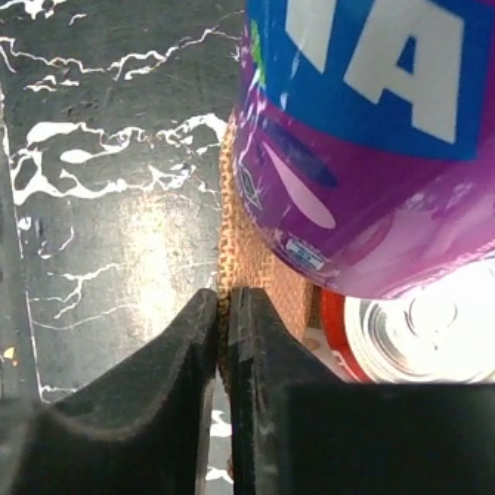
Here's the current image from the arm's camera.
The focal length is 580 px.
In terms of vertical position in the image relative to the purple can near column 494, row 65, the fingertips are further down.
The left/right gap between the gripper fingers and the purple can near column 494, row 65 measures 2.9 cm right.
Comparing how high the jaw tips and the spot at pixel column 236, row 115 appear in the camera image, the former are lower.
